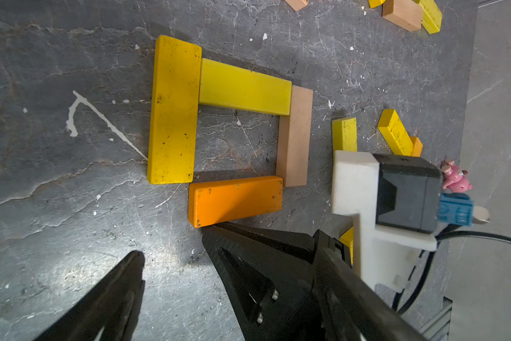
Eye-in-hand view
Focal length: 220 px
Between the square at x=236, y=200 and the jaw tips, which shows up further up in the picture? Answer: The square at x=236, y=200
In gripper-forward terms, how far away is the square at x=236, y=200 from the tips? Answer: 72 mm
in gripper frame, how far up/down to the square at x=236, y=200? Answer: Down: 28 mm
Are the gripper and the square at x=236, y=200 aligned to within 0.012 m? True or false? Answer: False
